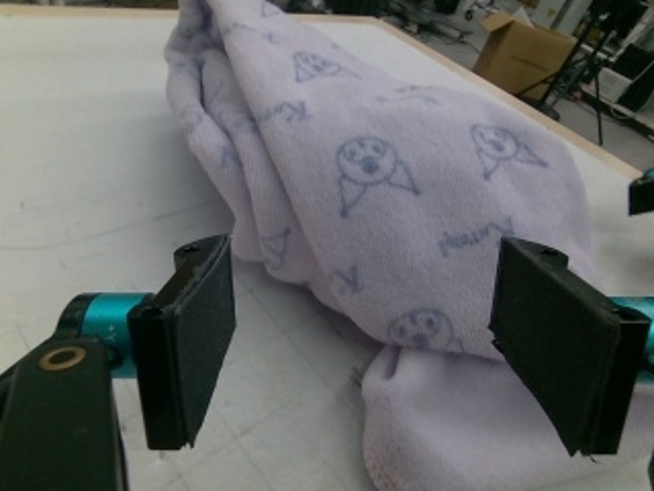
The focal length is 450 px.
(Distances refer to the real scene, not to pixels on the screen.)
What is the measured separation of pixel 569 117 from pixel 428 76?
2560 mm

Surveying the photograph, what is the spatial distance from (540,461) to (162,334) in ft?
0.448

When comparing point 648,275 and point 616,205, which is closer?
point 648,275

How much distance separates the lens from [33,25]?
0.304m

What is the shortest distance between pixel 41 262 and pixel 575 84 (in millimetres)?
3149

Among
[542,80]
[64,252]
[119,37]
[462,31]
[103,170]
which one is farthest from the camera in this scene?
[462,31]

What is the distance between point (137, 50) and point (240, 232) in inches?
8.84

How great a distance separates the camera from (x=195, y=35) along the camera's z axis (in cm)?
22.1

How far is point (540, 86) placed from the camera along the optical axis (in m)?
2.564

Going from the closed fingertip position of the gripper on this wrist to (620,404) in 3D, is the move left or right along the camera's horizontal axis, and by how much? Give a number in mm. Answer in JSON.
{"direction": "right", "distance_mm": 38}

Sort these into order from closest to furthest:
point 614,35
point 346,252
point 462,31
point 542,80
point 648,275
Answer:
point 346,252 < point 648,275 < point 542,80 < point 614,35 < point 462,31

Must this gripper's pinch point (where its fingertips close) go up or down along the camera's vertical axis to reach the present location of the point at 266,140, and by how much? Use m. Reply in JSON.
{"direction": "up", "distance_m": 0.046}

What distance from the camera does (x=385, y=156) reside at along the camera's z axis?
0.511 feet

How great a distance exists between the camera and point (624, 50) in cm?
281.5

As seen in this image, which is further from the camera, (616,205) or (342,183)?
(616,205)

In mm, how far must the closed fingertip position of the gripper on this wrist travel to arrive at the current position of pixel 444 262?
49

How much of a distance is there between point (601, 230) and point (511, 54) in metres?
2.582

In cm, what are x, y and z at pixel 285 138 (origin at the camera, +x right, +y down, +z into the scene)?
(-1.5, -3.8, 15.6)

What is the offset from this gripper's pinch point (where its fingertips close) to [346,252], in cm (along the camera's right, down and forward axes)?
(-0.2, -0.5, 3.8)

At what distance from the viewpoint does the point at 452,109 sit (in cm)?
16.9

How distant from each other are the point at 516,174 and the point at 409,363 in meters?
0.078

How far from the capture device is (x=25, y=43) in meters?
0.283

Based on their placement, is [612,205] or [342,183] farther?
[612,205]

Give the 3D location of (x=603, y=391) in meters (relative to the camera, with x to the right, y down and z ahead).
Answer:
(0.043, 0.023, 0.069)

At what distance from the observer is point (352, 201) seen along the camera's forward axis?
5.95 inches

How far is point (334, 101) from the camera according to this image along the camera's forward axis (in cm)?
16.5

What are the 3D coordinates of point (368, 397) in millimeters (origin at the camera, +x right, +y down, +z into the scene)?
(15, 53, 155)
